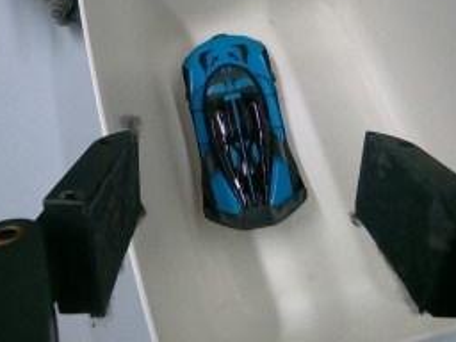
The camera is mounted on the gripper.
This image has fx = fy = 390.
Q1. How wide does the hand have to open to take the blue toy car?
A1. Approximately 6.3 centimeters

